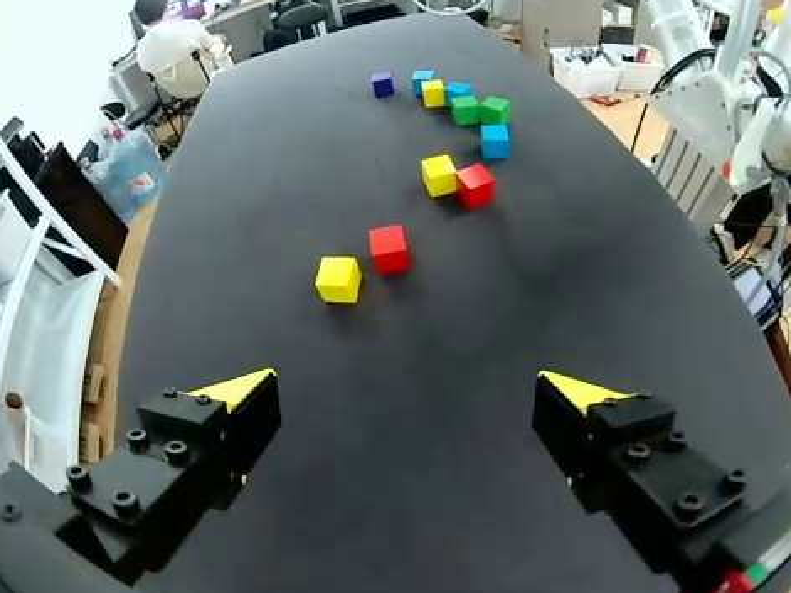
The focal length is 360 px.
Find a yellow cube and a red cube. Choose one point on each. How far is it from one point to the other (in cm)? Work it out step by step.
Yellow cube: at (339, 280), depth ≈ 29.9 cm
Red cube: at (391, 255), depth ≈ 31.2 cm
Difference across the image ≈ 4.9 cm
Depth difference = 31.2 - 29.9 = 1.3 cm
Distance = sqrt(difference across the image^2 + depth difference^2) = sqrt(4.9^2 + 1.3^2) = 5.1 cm
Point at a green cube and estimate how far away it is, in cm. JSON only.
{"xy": [495, 112], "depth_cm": 42.9}
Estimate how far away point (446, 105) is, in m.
0.491
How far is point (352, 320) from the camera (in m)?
0.305
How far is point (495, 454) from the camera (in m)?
0.221
